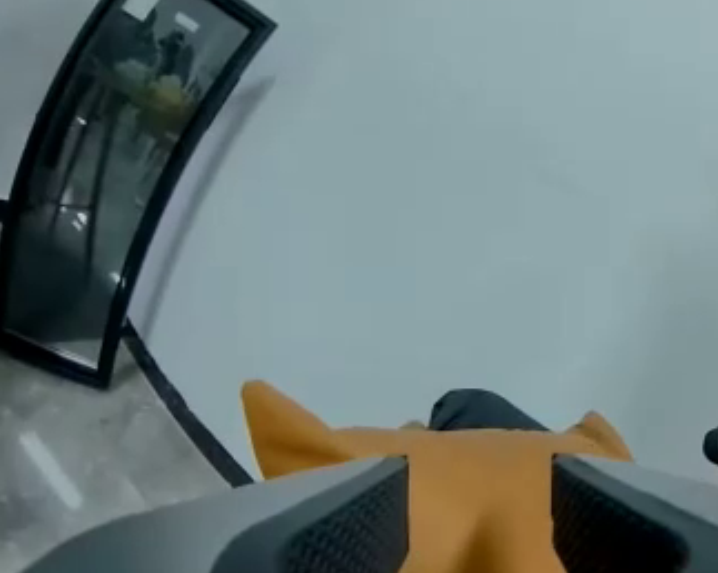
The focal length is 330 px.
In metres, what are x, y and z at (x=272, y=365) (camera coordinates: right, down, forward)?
(-0.192, 0.168, 0.757)

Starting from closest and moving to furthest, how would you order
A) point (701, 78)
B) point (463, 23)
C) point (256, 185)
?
point (701, 78) < point (463, 23) < point (256, 185)

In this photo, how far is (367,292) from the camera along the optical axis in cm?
64.1

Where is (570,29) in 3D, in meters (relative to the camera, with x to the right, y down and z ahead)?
(0.360, -0.515, 0.467)

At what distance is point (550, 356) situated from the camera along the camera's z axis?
1.536ft

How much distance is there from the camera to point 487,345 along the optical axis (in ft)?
1.713

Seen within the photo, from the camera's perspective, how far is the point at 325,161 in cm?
70.8

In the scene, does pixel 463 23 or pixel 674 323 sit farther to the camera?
pixel 463 23

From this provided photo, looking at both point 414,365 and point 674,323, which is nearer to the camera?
point 674,323

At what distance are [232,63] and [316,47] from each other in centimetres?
20.1

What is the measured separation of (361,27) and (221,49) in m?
0.315

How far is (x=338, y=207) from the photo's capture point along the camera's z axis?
2.239ft

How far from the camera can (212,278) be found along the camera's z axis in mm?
864

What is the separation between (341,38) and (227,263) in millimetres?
584

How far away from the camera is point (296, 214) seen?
735 mm

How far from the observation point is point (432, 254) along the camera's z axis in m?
0.580

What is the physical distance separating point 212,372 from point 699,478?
3.499 feet

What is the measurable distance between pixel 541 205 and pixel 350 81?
499mm

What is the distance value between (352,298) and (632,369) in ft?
1.696

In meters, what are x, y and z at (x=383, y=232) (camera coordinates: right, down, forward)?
(0.043, -0.101, 0.630)

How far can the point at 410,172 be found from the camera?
24.03 inches

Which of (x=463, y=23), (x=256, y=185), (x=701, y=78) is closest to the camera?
(x=701, y=78)
